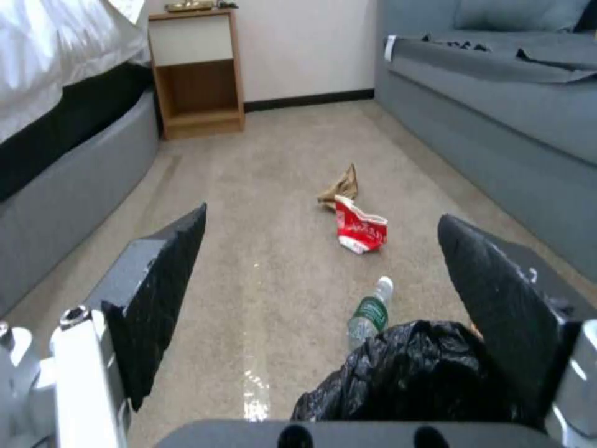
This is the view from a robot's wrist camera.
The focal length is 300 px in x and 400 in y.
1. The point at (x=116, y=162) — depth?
105.6 cm.
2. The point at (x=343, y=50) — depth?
183.5 cm.
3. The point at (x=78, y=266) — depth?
81.7 cm.
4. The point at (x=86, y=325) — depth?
7.4 cm.
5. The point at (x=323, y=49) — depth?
182.3 cm.
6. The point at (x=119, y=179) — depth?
106.5 cm.
